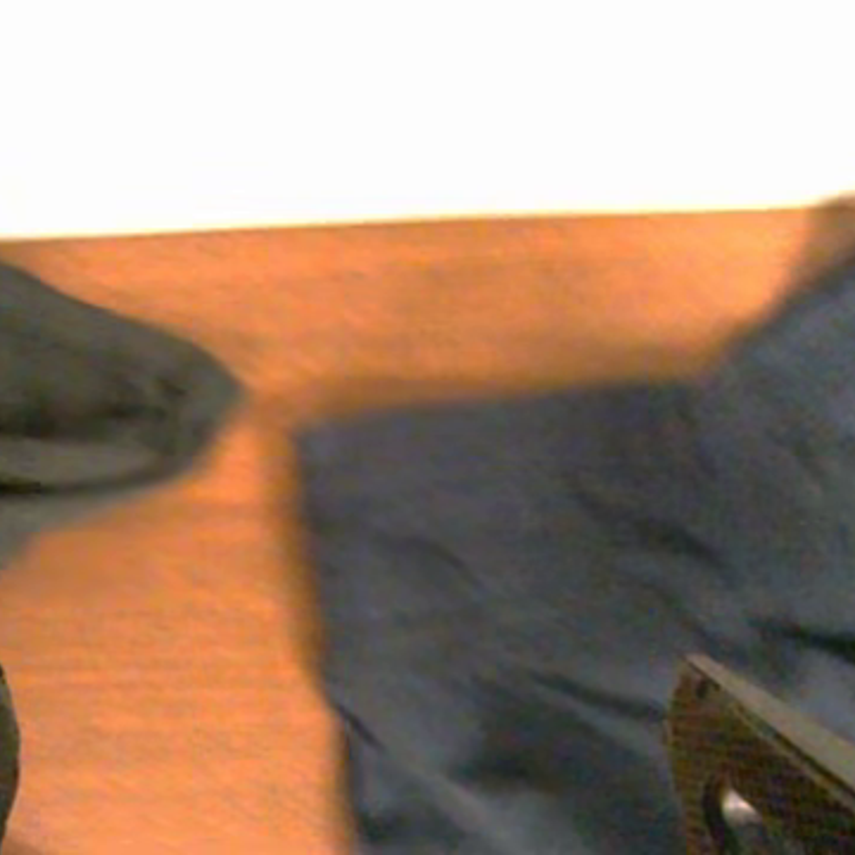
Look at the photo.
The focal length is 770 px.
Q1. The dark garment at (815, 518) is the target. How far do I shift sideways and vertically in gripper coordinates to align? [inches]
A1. 9.0 in to the right and 5.2 in down

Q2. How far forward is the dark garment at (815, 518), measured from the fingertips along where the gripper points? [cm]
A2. 24.6 cm

